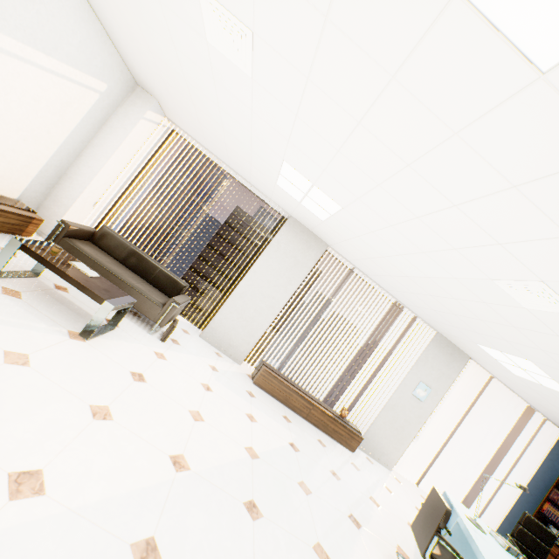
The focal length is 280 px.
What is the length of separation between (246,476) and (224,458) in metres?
0.28

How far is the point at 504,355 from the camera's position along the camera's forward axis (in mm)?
4555

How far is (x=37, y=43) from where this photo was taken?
3137 millimetres

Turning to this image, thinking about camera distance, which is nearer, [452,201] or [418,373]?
[452,201]

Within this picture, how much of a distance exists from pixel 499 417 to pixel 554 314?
90.0 metres

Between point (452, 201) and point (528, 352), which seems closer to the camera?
point (452, 201)

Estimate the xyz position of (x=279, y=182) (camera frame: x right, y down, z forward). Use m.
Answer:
(0.01, -1.52, 4.36)

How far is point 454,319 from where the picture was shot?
4.62m

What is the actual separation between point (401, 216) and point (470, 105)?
1466 mm

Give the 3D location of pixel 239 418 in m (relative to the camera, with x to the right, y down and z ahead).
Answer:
(-0.52, 1.81, 3.62)

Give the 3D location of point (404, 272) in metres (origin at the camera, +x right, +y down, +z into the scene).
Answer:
(1.90, -0.11, 4.23)

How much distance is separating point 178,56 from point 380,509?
249 inches

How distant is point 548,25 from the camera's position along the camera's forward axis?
105 centimetres

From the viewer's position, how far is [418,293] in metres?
4.68

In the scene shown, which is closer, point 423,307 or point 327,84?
point 327,84

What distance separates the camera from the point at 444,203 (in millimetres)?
2289

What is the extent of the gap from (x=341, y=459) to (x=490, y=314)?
326cm

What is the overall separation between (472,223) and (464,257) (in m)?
0.64

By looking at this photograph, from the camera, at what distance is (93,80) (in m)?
4.01

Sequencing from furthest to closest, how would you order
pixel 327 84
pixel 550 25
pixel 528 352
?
pixel 528 352 → pixel 327 84 → pixel 550 25

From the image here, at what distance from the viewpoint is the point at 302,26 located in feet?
5.65

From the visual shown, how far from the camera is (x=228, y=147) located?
451 centimetres

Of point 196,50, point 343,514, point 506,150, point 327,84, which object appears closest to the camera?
point 506,150
